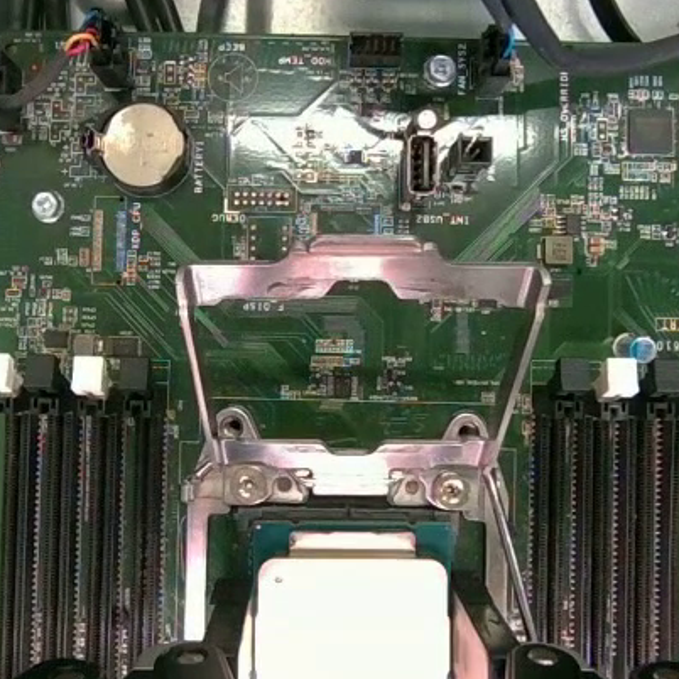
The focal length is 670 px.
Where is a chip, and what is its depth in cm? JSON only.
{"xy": [651, 137], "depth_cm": 16.2}
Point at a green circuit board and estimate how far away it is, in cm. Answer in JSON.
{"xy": [607, 179], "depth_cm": 16.2}
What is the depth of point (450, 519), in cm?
15.5
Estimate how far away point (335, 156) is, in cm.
16.3
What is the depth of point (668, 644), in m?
0.153
